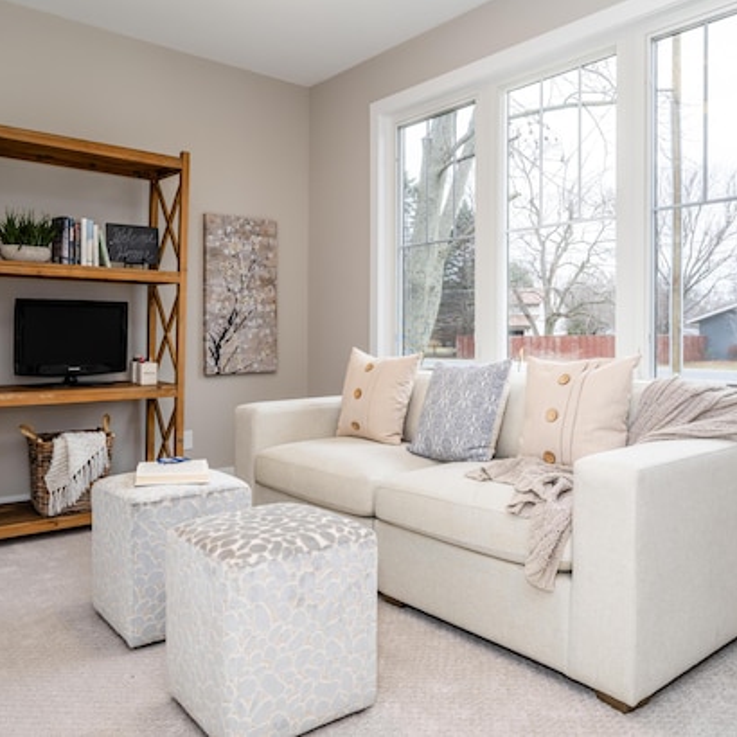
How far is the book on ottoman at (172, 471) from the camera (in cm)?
238.3
